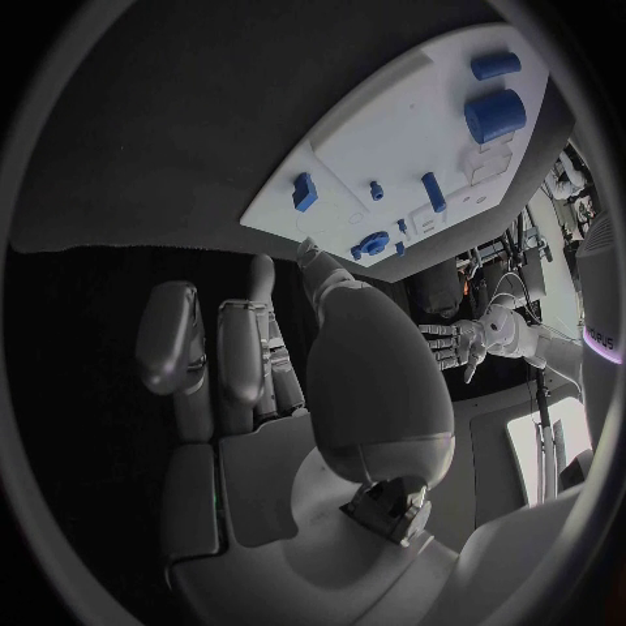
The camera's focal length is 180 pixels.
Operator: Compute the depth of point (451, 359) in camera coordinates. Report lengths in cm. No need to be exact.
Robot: Maybe 38 cm.
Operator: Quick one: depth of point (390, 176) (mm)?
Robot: Around 154 mm.
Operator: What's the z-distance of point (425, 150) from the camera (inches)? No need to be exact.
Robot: The camera is 5 in from point (425, 150).
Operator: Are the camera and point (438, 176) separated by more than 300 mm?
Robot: No
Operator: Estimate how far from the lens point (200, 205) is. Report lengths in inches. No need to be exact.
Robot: 6 in, roughly.
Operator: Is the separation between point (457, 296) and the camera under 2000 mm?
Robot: Yes
